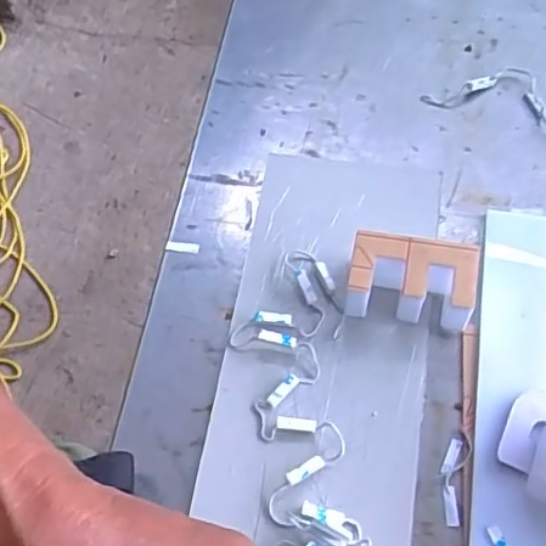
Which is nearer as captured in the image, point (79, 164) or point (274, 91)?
point (274, 91)

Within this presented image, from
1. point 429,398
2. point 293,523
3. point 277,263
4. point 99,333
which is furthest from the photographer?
point 99,333

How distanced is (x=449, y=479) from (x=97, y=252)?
3.657 feet

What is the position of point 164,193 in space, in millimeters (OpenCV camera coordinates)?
(-227, -165, 1463)

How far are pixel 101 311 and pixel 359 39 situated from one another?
0.90 meters

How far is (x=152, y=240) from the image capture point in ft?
4.68

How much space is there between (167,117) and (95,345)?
0.54m

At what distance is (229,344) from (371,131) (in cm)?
22.0

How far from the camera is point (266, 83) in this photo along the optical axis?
601 mm

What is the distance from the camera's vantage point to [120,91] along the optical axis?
160.5cm

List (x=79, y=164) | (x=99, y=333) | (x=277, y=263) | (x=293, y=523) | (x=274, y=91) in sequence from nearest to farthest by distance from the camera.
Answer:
(x=293, y=523) < (x=277, y=263) < (x=274, y=91) < (x=99, y=333) < (x=79, y=164)

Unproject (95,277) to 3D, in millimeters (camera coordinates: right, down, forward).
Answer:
(-359, 11, 1402)

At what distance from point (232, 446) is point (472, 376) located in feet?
0.55

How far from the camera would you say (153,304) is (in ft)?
1.67

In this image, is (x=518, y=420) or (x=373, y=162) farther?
(x=373, y=162)

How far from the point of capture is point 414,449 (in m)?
0.45

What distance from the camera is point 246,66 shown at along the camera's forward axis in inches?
23.94

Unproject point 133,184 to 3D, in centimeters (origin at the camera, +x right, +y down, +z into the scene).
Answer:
(-29.4, -18.6, 147.0)

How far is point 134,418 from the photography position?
0.47 metres

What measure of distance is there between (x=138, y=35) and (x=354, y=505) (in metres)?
1.50

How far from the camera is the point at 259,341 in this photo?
1.573ft

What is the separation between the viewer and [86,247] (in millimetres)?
1437

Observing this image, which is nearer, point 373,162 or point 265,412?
point 265,412
